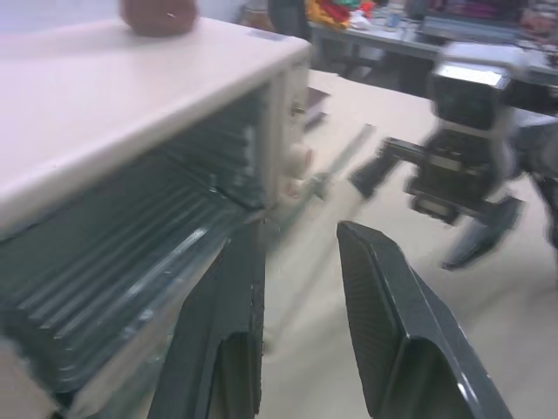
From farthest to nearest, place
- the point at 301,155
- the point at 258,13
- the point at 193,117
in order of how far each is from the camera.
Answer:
the point at 258,13 > the point at 301,155 > the point at 193,117

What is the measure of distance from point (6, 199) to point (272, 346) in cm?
20.8

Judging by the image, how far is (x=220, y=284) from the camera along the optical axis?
2.74 inches

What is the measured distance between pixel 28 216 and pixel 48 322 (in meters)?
0.14

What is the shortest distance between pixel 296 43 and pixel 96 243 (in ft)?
0.76

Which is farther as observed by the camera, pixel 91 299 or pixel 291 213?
pixel 291 213

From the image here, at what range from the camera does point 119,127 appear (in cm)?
15.8

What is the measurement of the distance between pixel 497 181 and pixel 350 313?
0.649ft

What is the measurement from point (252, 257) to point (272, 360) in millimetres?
214

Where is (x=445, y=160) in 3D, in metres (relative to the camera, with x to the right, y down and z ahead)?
(0.115, -0.035, 0.236)

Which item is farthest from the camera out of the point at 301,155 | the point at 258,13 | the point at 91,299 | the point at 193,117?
the point at 258,13

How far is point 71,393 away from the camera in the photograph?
0.18 m

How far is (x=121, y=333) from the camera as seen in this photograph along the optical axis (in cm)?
22.4

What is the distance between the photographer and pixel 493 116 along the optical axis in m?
0.20

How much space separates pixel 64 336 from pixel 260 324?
21.0 centimetres

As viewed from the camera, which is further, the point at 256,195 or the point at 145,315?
the point at 256,195

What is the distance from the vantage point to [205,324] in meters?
0.06

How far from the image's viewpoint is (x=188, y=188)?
35.5 centimetres

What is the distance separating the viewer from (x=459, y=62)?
7.69 inches

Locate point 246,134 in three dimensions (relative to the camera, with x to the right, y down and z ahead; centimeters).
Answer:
(-3.2, -7.4, 33.4)

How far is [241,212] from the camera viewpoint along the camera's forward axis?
33.8 centimetres

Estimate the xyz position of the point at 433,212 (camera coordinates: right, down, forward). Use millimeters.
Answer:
(121, 1, 268)
